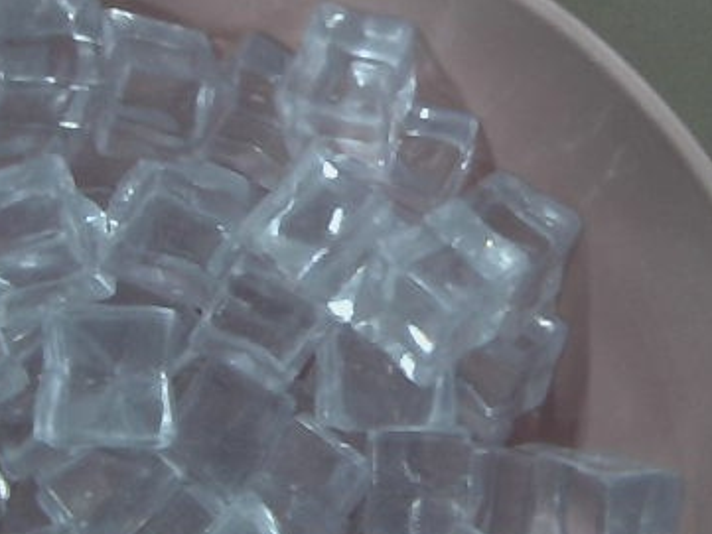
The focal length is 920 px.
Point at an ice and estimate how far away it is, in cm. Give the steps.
Position in the image: (105, 351)
Endpoints: (103, 306), (103, 446)
Apparent size = 446 − 306 = 140 px
True size ≈ 2.5 cm
Depth = focal length × true size / apparent size = 920 × 2.5 / 140 = 16.4 cm
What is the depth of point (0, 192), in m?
0.159
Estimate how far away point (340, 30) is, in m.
0.171
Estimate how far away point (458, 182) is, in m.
0.177
